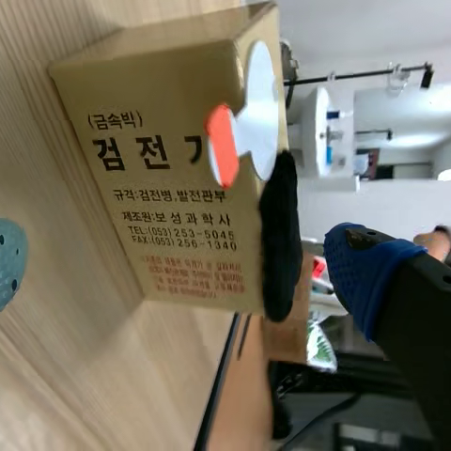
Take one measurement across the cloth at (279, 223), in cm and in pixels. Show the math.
Physical span ~ 10.6 cm
Edge pixels: (277, 154), (284, 320)
Span in the image = sqrt((284 - 277)**2 + (320 - 154)**2) = 166 px
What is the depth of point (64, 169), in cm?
20.7
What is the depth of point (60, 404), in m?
0.209
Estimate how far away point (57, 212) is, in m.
0.204
